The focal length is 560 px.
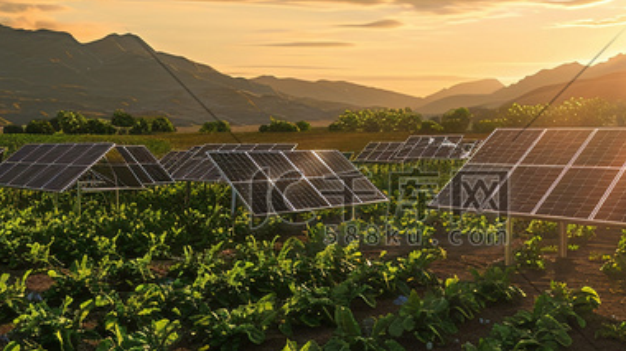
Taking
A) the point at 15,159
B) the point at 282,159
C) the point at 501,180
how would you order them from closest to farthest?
the point at 501,180, the point at 282,159, the point at 15,159

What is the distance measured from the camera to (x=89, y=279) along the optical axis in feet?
39.3

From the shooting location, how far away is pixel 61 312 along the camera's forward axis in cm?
959

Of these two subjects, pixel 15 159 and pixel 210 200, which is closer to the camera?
pixel 210 200

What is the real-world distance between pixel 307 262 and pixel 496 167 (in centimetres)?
713

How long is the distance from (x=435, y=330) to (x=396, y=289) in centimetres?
309

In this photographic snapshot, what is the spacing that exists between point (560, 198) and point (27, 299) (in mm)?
12313

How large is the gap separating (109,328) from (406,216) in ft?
44.1

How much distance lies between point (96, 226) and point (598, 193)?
1545 centimetres

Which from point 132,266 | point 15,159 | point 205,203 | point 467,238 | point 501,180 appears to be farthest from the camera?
point 15,159

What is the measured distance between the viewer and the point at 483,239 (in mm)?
18430

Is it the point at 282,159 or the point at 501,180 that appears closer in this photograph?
the point at 501,180

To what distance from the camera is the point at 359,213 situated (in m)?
25.4

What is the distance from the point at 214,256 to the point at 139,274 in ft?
5.73

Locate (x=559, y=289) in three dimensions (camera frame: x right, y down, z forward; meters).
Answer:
(4.48, 2.07, 9.67)

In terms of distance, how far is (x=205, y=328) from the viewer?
9.69m

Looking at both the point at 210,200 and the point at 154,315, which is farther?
the point at 210,200

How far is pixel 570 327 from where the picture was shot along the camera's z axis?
29.8 feet

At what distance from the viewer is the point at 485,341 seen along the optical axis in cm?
669

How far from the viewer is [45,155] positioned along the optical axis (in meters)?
31.7

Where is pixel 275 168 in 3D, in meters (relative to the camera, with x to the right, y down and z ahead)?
(-1.34, -0.21, 22.12)

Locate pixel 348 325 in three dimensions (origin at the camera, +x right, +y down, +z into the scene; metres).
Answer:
(0.53, 2.17, 7.99)

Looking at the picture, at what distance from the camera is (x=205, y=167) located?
31.7 metres
